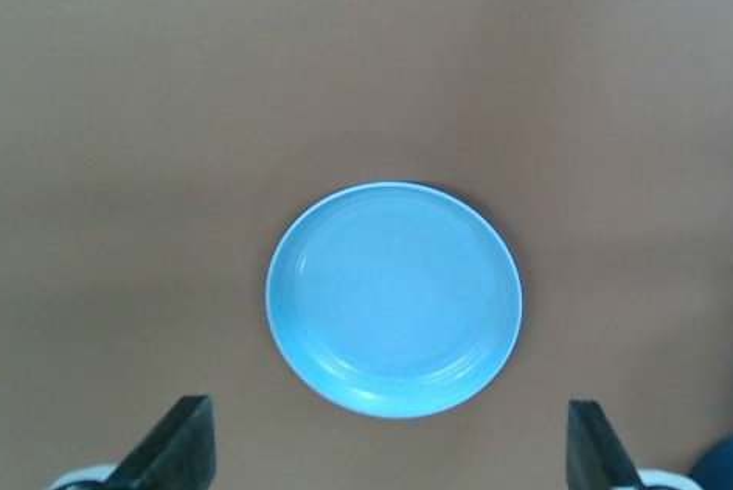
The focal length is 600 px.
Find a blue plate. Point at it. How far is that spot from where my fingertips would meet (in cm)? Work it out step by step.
Where the fingertips would meet: at (396, 414), depth ≈ 16.4 cm
Blue plate: at (395, 287), depth ≈ 48.0 cm
Forward = object depth − fingertip depth = 48.0 − 16.4 = 31.6 cm
Right of the fingertips ≈ -2.1 cm
Down from the fingertips ≈ 1.3 cm
Total distance = √(forward² + right² + down²) = √(31.6² + (-2.1)² + 1.3²) = 31.7 cm
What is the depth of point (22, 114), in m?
0.46
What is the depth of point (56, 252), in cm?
48.9
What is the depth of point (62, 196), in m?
0.48
